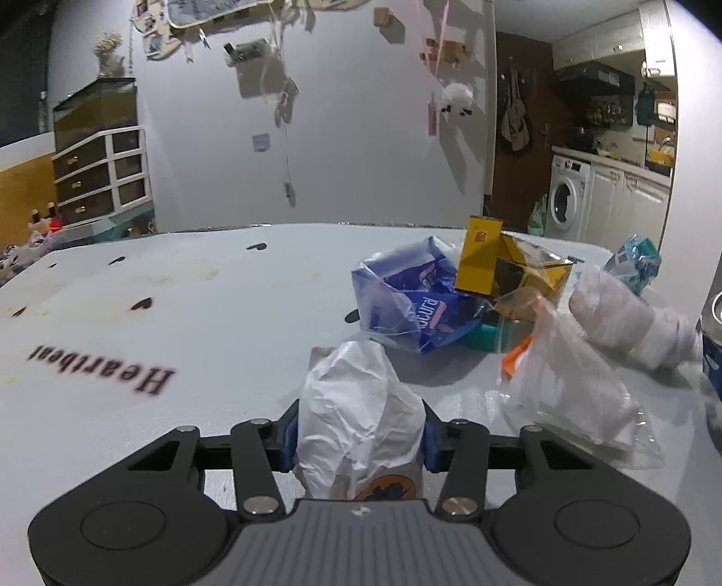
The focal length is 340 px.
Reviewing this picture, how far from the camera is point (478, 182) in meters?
0.890

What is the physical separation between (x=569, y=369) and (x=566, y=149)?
287.5cm

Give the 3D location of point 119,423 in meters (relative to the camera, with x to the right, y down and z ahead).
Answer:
(-0.159, 0.062, 0.176)

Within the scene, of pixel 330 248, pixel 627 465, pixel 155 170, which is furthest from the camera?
pixel 155 170

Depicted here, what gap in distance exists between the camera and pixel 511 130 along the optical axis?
2.420m

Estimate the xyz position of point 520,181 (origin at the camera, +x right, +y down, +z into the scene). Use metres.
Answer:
(1.487, -1.373, 2.669)

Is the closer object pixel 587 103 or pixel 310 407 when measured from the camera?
pixel 310 407

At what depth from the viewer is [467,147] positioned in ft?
2.740

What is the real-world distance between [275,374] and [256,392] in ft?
0.065

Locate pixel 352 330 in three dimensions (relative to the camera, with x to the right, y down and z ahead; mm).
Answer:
(-6, 1, 261)

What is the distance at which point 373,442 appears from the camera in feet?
0.345

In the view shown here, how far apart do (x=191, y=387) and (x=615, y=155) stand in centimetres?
311.6

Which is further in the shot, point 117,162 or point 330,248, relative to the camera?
point 117,162

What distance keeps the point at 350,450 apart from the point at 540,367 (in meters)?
0.114

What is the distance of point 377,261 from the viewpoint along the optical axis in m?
0.232

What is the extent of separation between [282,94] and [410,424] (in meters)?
1.035

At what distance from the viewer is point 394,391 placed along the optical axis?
0.392ft

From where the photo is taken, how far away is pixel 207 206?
102.9 cm

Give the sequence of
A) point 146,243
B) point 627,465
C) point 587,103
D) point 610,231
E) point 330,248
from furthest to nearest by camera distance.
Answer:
point 587,103
point 610,231
point 146,243
point 330,248
point 627,465

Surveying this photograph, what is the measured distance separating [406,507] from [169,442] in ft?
0.232

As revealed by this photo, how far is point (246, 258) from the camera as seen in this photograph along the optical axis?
1.302 ft

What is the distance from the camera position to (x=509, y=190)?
8.971 feet
